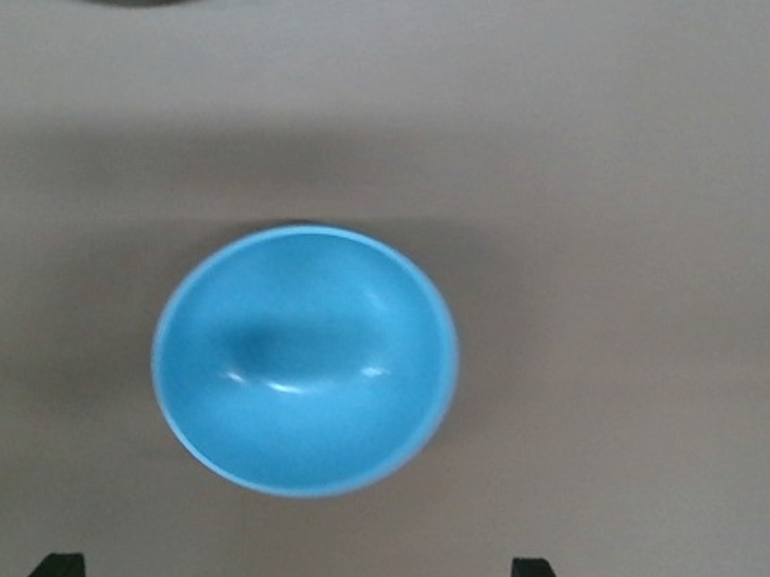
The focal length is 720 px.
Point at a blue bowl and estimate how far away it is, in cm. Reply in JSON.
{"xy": [307, 344], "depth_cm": 36.8}
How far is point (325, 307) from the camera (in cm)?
36.1
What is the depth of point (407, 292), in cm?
33.9
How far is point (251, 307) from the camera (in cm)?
35.3
